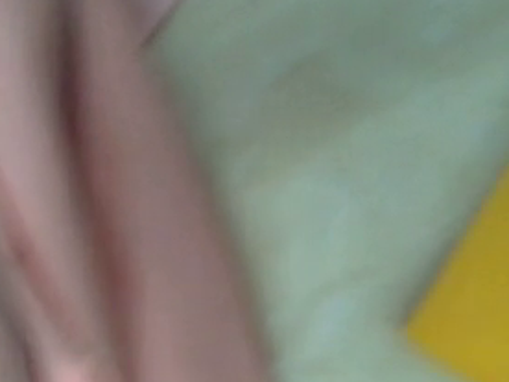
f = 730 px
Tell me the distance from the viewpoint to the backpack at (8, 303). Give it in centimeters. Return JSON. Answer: {"answer_cm": 16.7}
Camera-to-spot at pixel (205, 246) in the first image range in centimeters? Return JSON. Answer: {"answer_cm": 19.1}
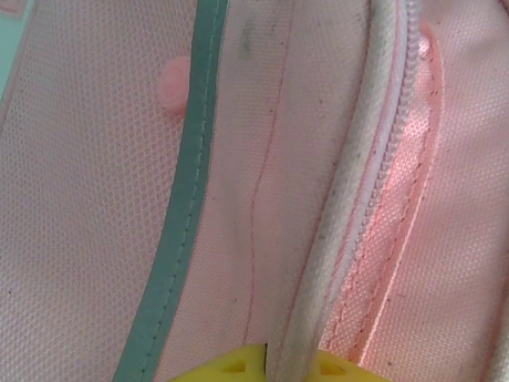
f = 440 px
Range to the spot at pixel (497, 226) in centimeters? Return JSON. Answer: {"answer_cm": 9.9}
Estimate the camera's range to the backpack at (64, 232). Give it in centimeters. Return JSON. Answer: {"answer_cm": 13.9}
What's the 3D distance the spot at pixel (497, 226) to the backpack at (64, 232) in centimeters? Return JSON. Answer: {"answer_cm": 12.4}
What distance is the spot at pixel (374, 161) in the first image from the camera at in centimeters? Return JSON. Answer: {"answer_cm": 18.3}
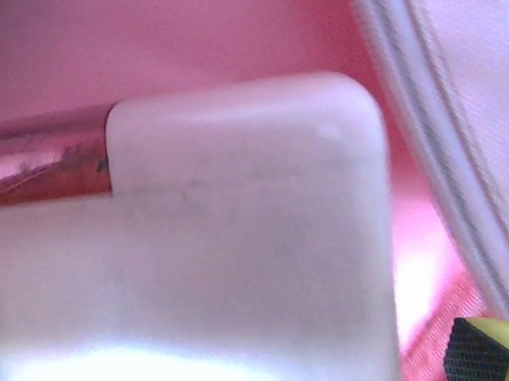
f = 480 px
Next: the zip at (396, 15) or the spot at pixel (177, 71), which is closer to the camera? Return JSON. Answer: {"answer": "zip at (396, 15)"}
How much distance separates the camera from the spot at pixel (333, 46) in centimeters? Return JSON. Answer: {"answer_cm": 11.7}
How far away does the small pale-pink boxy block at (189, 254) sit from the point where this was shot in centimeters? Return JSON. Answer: {"answer_cm": 8.1}
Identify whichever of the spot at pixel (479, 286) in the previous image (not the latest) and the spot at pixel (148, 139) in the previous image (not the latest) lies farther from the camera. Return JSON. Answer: {"answer": "spot at pixel (148, 139) in the previous image (not the latest)"}
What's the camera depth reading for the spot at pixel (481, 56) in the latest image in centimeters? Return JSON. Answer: {"answer_cm": 10.1}
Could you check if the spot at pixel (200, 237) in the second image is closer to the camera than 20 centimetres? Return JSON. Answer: {"answer": true}
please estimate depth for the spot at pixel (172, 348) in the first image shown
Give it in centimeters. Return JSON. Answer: {"answer_cm": 18.7}
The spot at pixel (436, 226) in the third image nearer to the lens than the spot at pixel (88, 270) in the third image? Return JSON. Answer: {"answer": false}
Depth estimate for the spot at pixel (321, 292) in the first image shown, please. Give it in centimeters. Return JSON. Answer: {"answer_cm": 18.0}
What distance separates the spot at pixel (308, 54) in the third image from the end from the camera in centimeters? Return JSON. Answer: {"answer_cm": 19.3}
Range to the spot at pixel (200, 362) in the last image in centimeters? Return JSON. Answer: {"answer_cm": 8.6}
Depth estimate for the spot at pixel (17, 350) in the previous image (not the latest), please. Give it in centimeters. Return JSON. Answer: {"answer_cm": 13.4}
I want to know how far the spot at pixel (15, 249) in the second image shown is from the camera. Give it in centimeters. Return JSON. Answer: {"answer_cm": 14.1}
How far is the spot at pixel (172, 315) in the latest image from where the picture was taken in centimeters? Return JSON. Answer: {"answer_cm": 8.4}
